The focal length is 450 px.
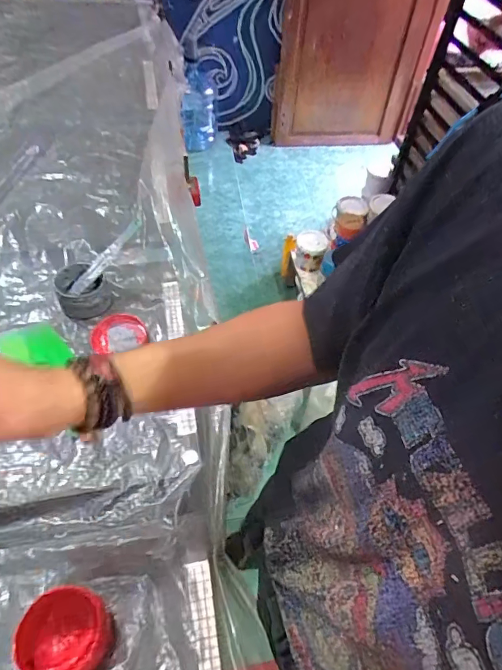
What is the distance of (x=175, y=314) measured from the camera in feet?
2.799

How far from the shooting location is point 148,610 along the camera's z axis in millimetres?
556

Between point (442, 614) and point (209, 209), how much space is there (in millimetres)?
2315

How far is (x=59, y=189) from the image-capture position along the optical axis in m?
1.086

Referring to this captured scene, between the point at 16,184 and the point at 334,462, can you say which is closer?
the point at 334,462

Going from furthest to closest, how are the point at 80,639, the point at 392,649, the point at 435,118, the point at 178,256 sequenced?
1. the point at 435,118
2. the point at 178,256
3. the point at 80,639
4. the point at 392,649

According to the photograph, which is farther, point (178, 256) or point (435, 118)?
point (435, 118)

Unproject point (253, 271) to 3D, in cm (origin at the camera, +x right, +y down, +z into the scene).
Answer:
(1.5, -30.7, 215.6)

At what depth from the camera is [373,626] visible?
257 mm

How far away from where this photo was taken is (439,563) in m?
0.228

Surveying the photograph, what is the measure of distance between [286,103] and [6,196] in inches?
76.95

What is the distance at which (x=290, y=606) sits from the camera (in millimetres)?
363

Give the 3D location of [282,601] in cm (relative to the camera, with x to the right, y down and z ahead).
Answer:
(2.6, 21.8, 37.3)

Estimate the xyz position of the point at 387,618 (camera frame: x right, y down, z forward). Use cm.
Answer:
(7.6, 15.8, 25.2)

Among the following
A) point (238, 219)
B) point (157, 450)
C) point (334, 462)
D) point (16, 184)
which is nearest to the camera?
point (334, 462)

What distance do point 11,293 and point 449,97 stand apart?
152.1 cm

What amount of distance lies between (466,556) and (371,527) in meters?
0.062

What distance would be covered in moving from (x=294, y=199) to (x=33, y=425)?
241.9 centimetres

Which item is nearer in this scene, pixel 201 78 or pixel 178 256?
pixel 178 256

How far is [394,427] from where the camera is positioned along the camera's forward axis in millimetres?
251

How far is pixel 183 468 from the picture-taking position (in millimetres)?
672

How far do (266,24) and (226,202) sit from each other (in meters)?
0.966

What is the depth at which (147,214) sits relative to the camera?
0.961m
